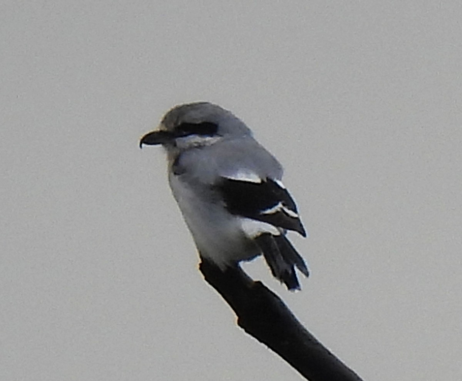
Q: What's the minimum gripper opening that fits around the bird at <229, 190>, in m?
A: 0.07 m
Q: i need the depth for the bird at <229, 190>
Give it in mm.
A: 738 mm
